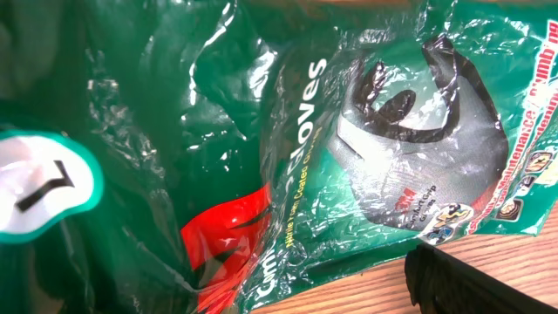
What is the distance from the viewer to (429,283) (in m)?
0.087

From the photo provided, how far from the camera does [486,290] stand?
6.4cm

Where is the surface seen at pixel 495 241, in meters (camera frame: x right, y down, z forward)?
(0.153, 0.059, 0.198)

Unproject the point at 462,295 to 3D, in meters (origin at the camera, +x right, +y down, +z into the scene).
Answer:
(0.047, 0.036, 0.072)

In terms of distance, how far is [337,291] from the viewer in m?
0.181

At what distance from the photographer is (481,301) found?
0.215ft

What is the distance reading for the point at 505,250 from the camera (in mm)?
206

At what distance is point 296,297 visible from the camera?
17.5 centimetres

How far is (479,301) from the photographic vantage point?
0.066 m

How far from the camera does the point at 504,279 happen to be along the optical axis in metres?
0.220

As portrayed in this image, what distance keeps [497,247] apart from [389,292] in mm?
87

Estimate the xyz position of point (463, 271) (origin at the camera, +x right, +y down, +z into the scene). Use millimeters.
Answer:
(48, 30, 73)

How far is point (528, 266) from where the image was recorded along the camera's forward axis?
22.1cm
